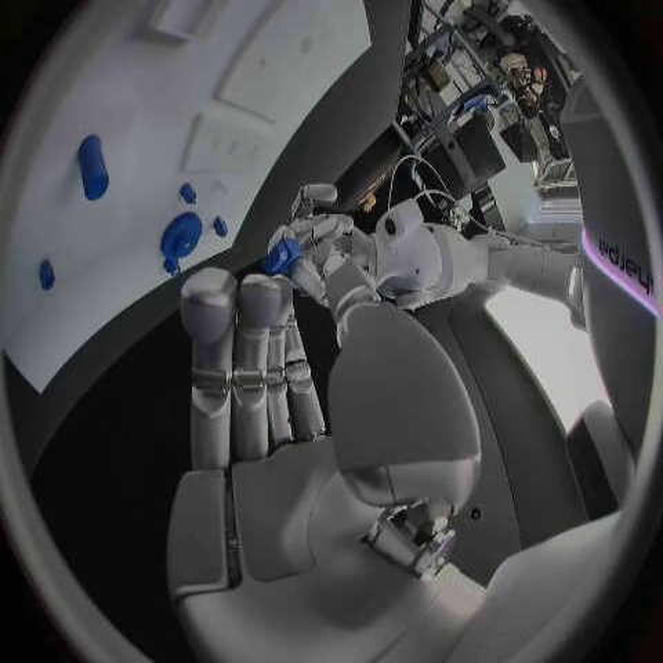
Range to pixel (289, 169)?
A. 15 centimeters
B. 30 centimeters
B
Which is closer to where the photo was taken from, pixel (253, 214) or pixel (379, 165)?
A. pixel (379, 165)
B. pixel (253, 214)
B
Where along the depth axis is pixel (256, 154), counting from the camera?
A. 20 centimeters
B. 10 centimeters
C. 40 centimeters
A
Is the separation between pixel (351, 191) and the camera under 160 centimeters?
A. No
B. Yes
B
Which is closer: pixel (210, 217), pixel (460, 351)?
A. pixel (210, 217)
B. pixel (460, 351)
A
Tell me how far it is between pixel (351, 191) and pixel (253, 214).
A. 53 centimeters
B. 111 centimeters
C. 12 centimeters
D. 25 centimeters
B
